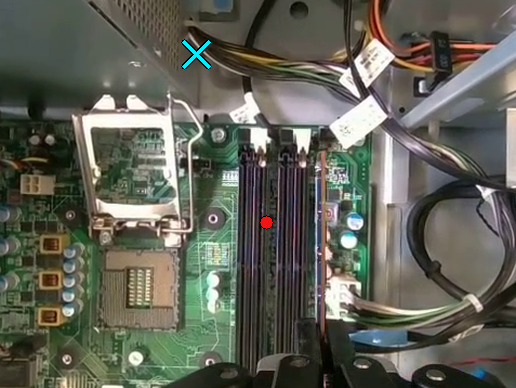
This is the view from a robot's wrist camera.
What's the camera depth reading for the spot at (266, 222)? I'd say 21.6 cm.
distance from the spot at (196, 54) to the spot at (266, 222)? Somewhere around 9.5 cm.
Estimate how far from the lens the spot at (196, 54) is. Estimated at 22.7 cm.
